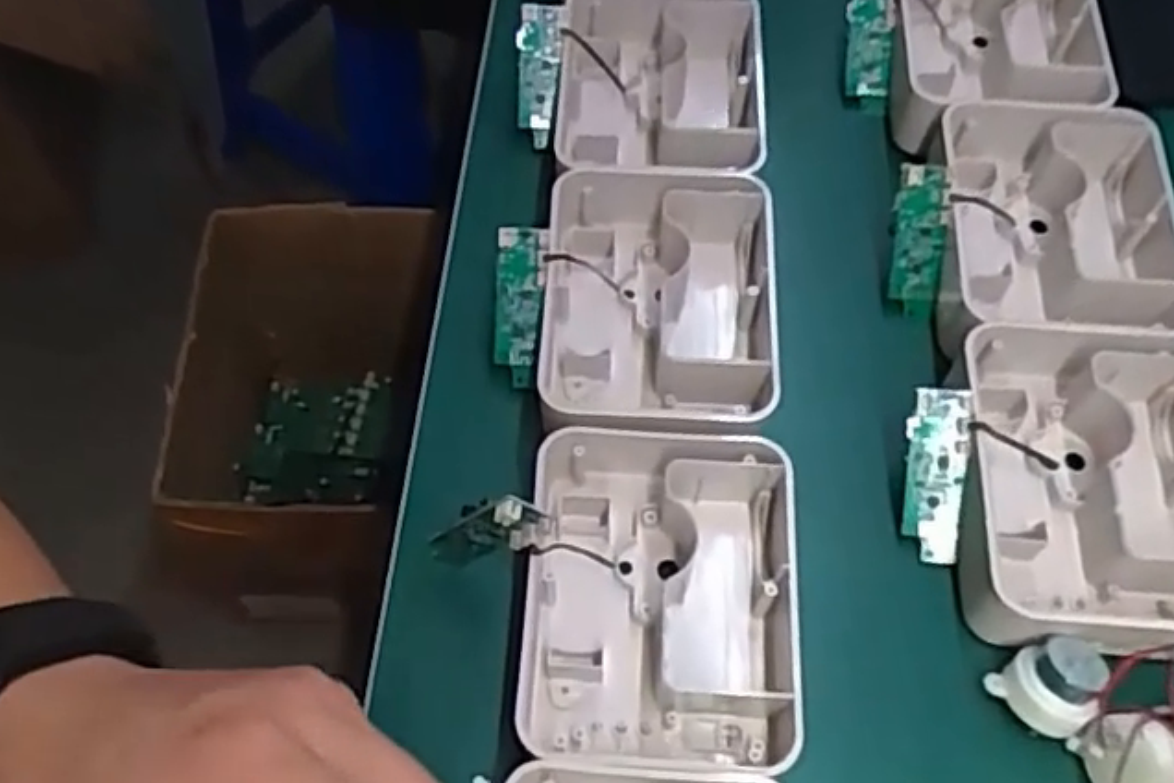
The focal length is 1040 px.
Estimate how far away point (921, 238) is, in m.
0.47
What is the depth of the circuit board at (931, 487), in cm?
42.3
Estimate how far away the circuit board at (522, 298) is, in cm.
46.0
